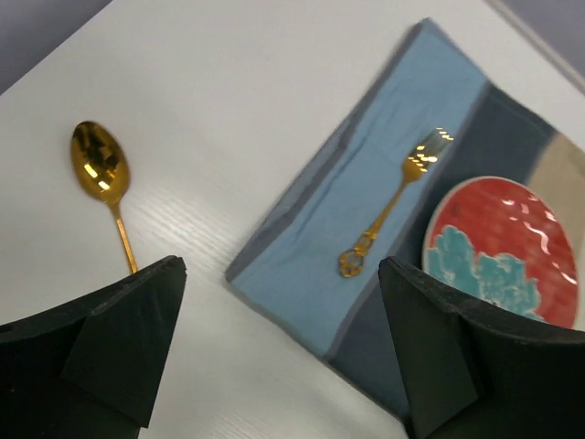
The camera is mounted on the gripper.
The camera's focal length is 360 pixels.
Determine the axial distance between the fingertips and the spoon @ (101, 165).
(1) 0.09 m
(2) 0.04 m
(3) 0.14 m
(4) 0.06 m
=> (3)
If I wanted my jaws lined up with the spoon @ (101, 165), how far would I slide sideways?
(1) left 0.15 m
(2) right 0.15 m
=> (1)
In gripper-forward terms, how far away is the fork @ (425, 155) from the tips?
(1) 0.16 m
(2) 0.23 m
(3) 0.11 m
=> (2)
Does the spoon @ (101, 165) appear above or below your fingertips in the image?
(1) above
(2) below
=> (1)
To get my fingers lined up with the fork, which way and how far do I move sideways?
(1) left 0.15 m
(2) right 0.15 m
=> (2)
